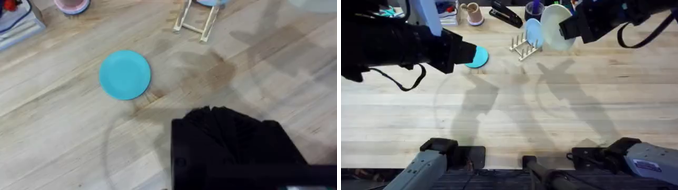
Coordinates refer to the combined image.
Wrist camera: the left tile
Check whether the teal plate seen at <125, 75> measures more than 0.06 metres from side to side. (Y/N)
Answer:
Y
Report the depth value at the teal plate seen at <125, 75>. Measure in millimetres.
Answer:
435
